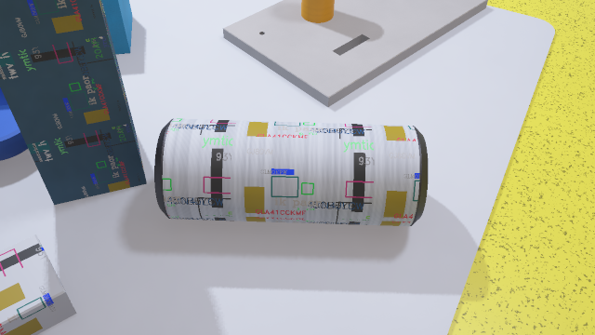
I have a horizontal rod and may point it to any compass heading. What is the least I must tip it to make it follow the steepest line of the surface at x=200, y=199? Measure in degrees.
77 deg
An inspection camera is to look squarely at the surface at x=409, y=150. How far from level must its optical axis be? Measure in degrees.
75 deg
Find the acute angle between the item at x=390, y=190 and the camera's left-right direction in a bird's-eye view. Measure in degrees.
1 deg
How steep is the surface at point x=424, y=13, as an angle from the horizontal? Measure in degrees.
0 deg
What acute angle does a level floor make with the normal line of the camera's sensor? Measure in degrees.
46 deg
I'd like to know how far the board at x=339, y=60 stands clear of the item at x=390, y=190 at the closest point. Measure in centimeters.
6.1 centimeters
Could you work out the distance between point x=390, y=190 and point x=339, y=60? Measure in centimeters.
15.5 centimeters
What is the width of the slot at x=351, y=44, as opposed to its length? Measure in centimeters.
0.8 centimeters
